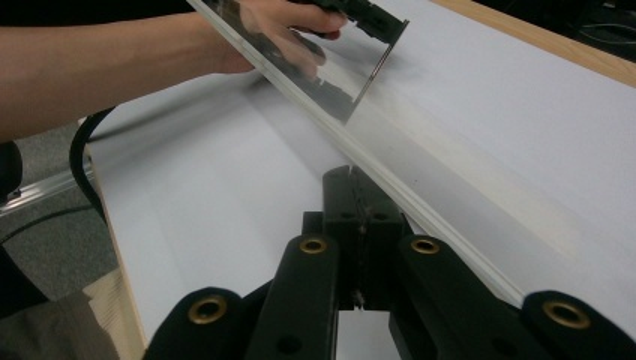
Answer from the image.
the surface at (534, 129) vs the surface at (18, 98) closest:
The surface at (18, 98)
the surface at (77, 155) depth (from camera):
32 cm
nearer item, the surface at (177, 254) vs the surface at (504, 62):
The surface at (177, 254)
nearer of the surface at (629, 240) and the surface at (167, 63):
The surface at (629, 240)
